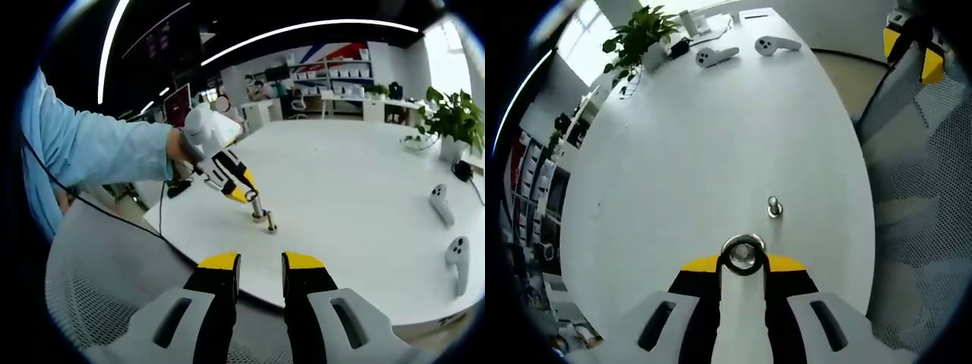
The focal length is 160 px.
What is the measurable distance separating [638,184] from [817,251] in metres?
0.340

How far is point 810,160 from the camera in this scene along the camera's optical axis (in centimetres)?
21.6

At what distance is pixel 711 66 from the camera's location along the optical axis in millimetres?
385

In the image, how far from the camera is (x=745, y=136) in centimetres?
25.6

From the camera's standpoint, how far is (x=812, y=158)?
0.708ft

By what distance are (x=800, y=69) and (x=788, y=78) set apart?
0.185 ft

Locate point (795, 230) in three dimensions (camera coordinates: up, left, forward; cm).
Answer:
(-5.8, -7.2, 19.1)

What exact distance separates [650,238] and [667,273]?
0.070 metres

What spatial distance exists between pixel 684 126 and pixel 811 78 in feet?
0.989

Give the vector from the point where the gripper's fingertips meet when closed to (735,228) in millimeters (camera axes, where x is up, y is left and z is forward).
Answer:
(-7, 2, 87)

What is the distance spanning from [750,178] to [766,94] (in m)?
0.180

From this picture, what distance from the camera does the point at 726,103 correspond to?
0.980 ft

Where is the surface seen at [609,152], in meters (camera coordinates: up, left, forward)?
(0.103, 0.415, 0.383)

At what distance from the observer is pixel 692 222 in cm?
23.0

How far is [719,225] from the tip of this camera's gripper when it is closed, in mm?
98

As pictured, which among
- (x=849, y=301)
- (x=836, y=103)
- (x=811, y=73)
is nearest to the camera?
(x=849, y=301)

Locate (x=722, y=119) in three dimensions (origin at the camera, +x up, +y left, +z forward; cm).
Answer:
(12.3, 3.3, 28.4)

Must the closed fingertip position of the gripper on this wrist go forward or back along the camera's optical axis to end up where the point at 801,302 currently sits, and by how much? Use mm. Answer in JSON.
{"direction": "back", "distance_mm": 72}

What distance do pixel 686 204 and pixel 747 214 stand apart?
0.099 metres

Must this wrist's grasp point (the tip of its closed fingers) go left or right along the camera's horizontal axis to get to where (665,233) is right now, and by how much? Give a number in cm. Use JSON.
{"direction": "left", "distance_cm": 11.9}

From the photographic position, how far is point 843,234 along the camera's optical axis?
17.2 cm

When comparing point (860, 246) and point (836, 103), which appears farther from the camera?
point (836, 103)

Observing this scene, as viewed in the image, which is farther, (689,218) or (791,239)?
(689,218)

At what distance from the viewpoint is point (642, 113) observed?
0.394 metres

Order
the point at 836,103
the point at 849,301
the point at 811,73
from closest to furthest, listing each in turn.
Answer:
the point at 849,301 < the point at 836,103 < the point at 811,73

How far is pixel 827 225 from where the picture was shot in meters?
0.182
